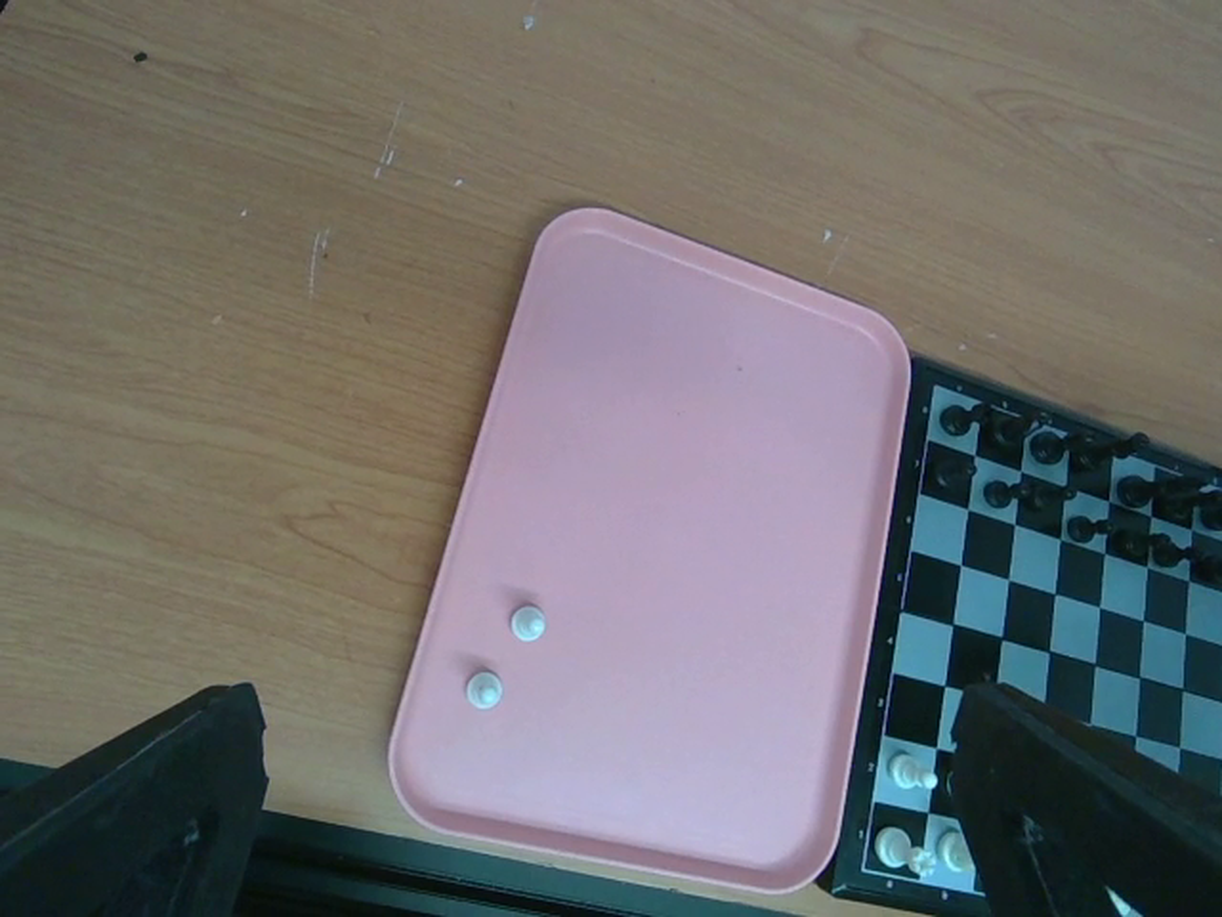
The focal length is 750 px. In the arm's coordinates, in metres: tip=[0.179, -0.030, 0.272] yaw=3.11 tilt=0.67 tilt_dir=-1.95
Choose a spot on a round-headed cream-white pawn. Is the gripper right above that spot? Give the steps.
Round-headed cream-white pawn: at (485, 688)
Going straight down, the gripper lands at: (463, 641)
Offset right in the image ≈ 0.010 m
Offset up in the image ≈ -0.021 m
Image right, in the arm's axes = (cos(yaw), sin(yaw)) = (cos(3.11), sin(3.11)) = (-1.000, 0.032)
Image up, in the arm's axes = (-sin(yaw), cos(yaw)) = (-0.032, -1.000)
Move = offset right · image right + offset up · image up = 0.010 · (-1.000, 0.032) + (-0.021) · (-0.032, -1.000) = (-0.009, 0.021) m
New position = tip + move = (0.179, -0.030) + (-0.009, 0.021) = (0.170, -0.009) m
Distance to move = √((-0.009)² + 0.021²) = 0.023 m
Lined up (within 0.02 m)? 0.023 ≥ 0.02, so no
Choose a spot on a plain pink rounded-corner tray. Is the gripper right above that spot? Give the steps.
Plain pink rounded-corner tray: at (680, 482)
Going straight down, the gripper lands at: (463, 641)
Offset right in the image ≈ 0.107 m
Offset up in the image ≈ 0.077 m
Image right, in the arm's axes = (cos(yaw), sin(yaw)) = (cos(3.11), sin(3.11)) = (-1.000, 0.032)
Image up, in the arm's axes = (-sin(yaw), cos(yaw)) = (-0.032, -1.000)
Move = offset right · image right + offset up · image up = 0.107 · (-1.000, 0.032) + 0.077 · (-0.032, -1.000) = (-0.109, -0.074) m
New position = tip + move = (0.179, -0.030) + (-0.109, -0.074) = (0.070, -0.104) m
Distance to move = √((-0.109)² + (-0.074)²) = 0.132 m
Lined up (within 0.02 m)? 0.132 ≥ 0.02, so no
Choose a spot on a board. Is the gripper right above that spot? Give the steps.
Board: at (1110, 635)
Going straight down, the gripper lands at: (463, 641)
Offset right in the image ≈ 0.358 m
Offset up in the image ≈ -0.003 m
Image right, in the arm's axes = (cos(yaw), sin(yaw)) = (cos(3.11), sin(3.11)) = (-1.000, 0.032)
Image up, in the arm's axes = (-sin(yaw), cos(yaw)) = (-0.032, -1.000)
Move = offset right · image right + offset up · image up = 0.358 · (-1.000, 0.032) + (-0.003) · (-0.032, -1.000) = (-0.358, 0.014) m
New position = tip + move = (0.179, -0.030) + (-0.358, 0.014) = (-0.179, -0.016) m
Distance to move = √((-0.358)² + 0.014²) = 0.358 m
Lined up (within 0.02 m)? 0.358 ≥ 0.02, so no
